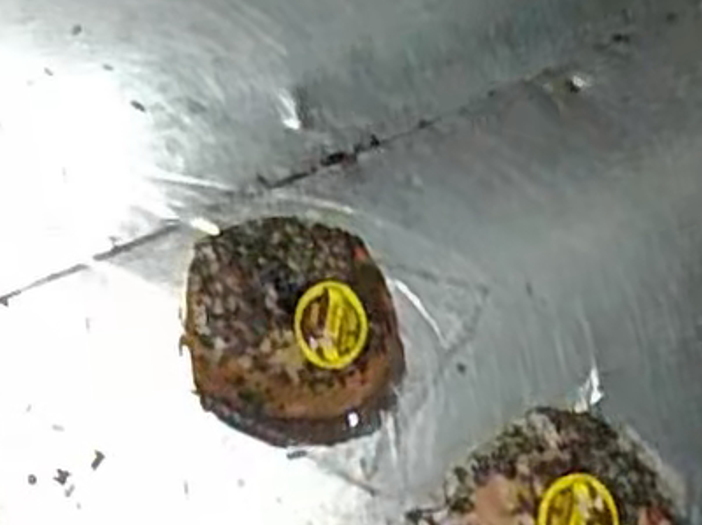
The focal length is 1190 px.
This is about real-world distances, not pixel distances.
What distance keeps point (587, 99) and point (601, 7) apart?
0.068 meters

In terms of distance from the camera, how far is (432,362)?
1.758 feet

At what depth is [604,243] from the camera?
600 millimetres

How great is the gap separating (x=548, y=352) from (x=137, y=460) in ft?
0.657

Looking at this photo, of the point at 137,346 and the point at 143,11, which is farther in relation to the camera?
the point at 143,11

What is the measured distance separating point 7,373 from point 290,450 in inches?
5.19

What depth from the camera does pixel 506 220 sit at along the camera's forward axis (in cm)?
59.3

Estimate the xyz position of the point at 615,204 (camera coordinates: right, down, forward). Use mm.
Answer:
(136, -30, 613)

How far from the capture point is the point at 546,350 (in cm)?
57.0

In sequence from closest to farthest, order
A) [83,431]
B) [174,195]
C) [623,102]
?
[83,431]
[174,195]
[623,102]

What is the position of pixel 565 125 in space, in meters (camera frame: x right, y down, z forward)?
(0.115, -0.073, 0.633)

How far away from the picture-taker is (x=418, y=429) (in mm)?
530

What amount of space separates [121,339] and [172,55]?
170 mm

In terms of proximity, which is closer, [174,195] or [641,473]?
[641,473]

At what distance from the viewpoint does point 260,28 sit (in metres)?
0.655

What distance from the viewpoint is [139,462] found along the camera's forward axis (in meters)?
0.509

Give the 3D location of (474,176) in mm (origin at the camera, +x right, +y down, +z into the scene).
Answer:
(63, -44, 606)

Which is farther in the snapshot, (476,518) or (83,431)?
(83,431)

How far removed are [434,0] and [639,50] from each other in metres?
0.119

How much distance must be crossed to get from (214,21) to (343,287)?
0.689ft

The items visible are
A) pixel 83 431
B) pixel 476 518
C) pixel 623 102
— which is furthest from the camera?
pixel 623 102

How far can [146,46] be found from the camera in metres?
0.632

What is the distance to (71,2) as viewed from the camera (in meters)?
0.657
